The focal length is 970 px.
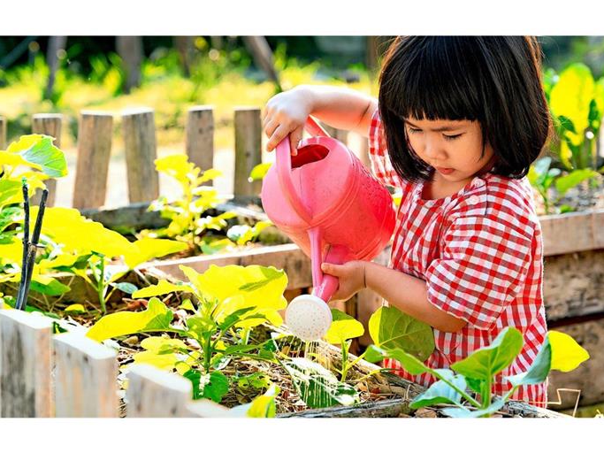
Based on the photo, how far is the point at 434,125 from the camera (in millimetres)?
1501

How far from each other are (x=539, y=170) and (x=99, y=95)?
4.64 metres

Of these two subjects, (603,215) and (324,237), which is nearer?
(324,237)

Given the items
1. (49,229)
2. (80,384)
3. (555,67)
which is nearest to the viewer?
(80,384)

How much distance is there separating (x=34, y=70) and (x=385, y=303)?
243 inches

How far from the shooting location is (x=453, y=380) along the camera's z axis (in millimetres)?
1177

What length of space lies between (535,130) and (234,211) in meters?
1.24

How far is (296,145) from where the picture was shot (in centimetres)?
163

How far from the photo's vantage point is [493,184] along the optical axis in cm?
158

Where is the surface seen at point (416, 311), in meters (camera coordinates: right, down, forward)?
(0.18, 0.14, 1.54)

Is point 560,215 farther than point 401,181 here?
Yes

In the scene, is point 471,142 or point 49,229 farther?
point 49,229

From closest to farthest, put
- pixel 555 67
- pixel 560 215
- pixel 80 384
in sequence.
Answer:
pixel 80 384, pixel 560 215, pixel 555 67

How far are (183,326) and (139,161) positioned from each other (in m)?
1.18

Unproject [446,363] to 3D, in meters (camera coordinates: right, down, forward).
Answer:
(0.25, 0.23, 1.66)

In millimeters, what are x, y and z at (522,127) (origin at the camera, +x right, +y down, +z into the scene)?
(355, -159, 1559)

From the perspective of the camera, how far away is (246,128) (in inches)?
120

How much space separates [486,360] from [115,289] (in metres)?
1.13

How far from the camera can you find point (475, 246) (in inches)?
60.0

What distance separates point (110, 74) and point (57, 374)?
640 centimetres

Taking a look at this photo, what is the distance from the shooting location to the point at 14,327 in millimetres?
1159

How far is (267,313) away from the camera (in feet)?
5.04

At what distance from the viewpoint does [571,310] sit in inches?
105
